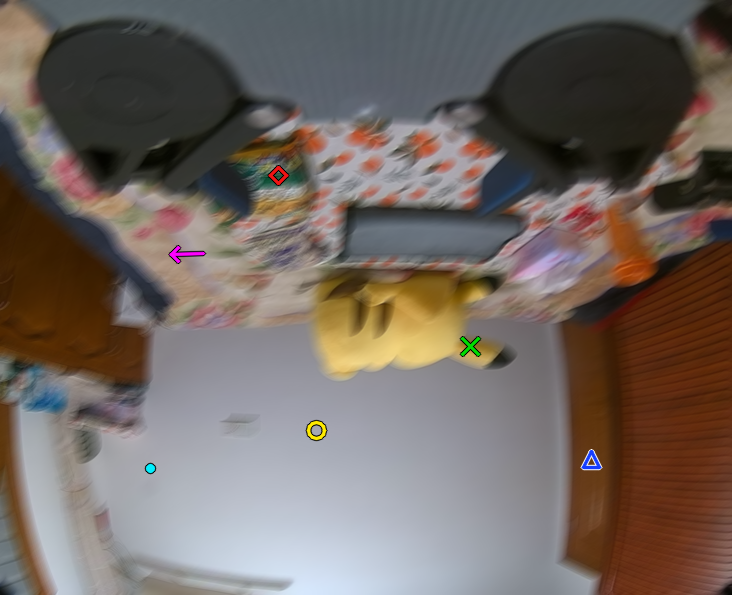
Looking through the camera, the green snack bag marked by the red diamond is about 364 millimeters away.
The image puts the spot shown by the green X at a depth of 837 millimeters.
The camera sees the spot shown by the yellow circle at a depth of 1719 millimeters.
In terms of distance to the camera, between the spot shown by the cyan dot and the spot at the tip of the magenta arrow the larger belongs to the spot shown by the cyan dot.
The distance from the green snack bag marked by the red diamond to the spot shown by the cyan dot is 1994 millimeters.
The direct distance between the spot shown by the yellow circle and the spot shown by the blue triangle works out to 1661 millimeters.
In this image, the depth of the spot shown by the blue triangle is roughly 1519 millimeters.
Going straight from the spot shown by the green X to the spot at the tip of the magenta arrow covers 751 millimeters.
